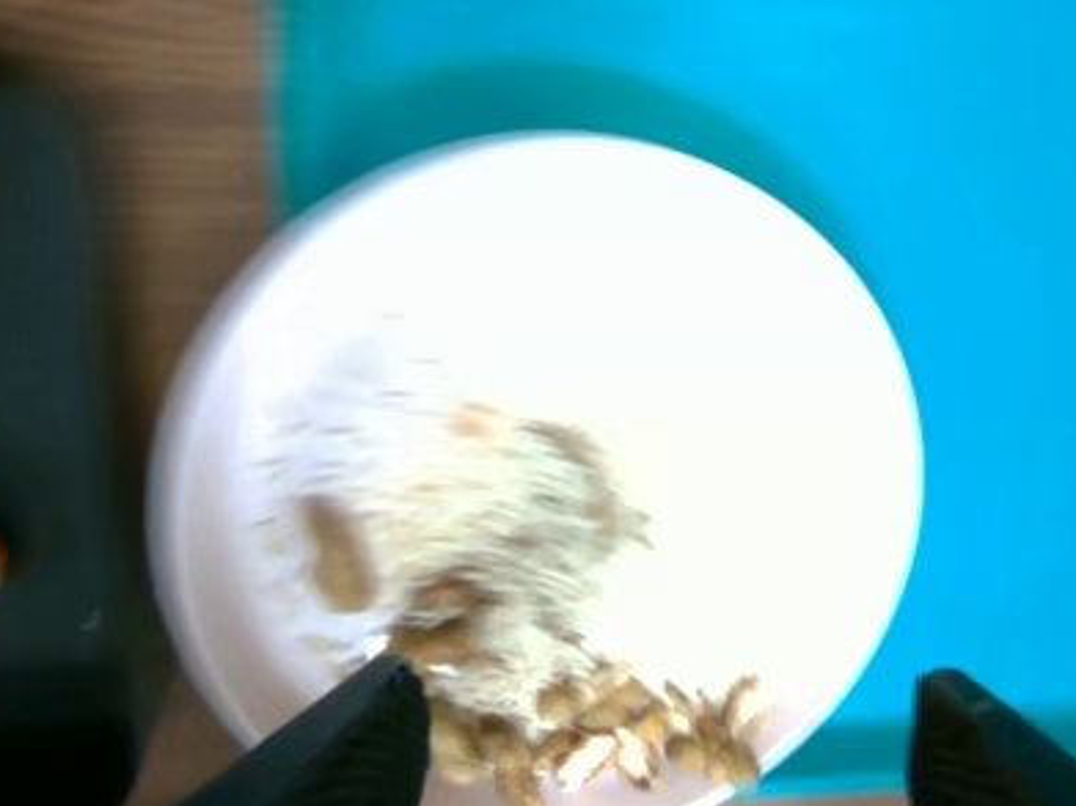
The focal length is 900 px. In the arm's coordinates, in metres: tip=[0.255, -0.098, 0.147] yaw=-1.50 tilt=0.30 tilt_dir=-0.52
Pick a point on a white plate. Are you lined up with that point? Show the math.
White plate: at (617, 290)
Where the gripper would land: (578, 407)
Gap right in the image ~ 0.010 m
Gap up in the image ~ 0.030 m
Image right, in the arm's axes = (cos(yaw), sin(yaw)) = (cos(-1.50), sin(-1.50)) = (0.071, -0.997)
Image up, in the arm's axes = (-sin(yaw), cos(yaw)) = (0.997, 0.071)
Move = gap right * image right + gap up * image up = 0.010 * (0.071, -0.997) + 0.030 * (0.997, 0.071) = (0.031, -0.008) m
New position = tip + move = (0.255, -0.098) + (0.031, -0.008) = (0.286, -0.106) m
Distance to move = sqrt(0.031**2 + (-0.008)**2) = 0.032 m
Lined up (within 0.02 m)? 0.032 >= 0.02, so no
